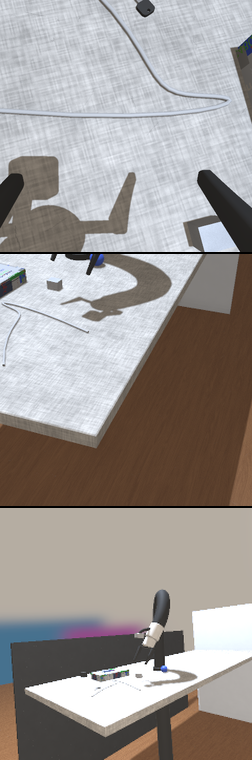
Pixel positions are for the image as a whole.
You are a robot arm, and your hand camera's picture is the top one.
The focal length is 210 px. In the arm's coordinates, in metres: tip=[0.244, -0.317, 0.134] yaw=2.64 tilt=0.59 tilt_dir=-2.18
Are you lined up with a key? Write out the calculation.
Key: pixel (144, 7)
Spot straight below the gripper: (103, 178)
Offset right in the image: about 0.051 m
Offset up in the image: about 0.198 m
Image right, in the arm's axes = (cos(yaw), sin(yaw)) = (cos(2.64), sin(2.64)) = (-0.877, 0.481)
Image up, in the arm's axes = (-sin(yaw), cos(yaw)) = (-0.481, -0.877)
Move = offset right * image right + offset up * image up = 0.051 * (-0.877, 0.481) + 0.198 * (-0.481, -0.877) = (-0.140, -0.149) m
Target = tip + move = (0.244, -0.317) + (-0.140, -0.149) = (0.104, -0.466) m
Length of the move = sqrt((-0.140)^2 + (-0.149)^2) = 0.204 m
Lined up (within 0.02 m)? 0.204 >= 0.02, so no
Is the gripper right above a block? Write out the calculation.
Block: pixel (210, 235)
Spot straight below the gripper: (103, 178)
Offset right in the image: about 0.094 m
Offset up in the image: about -0.051 m
Image right, in the arm's axes = (cos(yaw), sin(yaw)) = (cos(2.64), sin(2.64)) = (-0.877, 0.481)
Image up, in the arm's axes = (-sin(yaw), cos(yaw)) = (-0.481, -0.877)
Move = offset right * image right + offset up * image up = 0.094 * (-0.877, 0.481) + (-0.051) * (-0.481, -0.877) = (-0.058, 0.090) m
Target = tip + move = (0.244, -0.317) + (-0.058, 0.090) = (0.186, -0.227) m
Length of the move = sqrt((-0.058)^2 + 0.090^2) = 0.107 m
Lined up (within 0.02 m)? 0.107 >= 0.02, so no
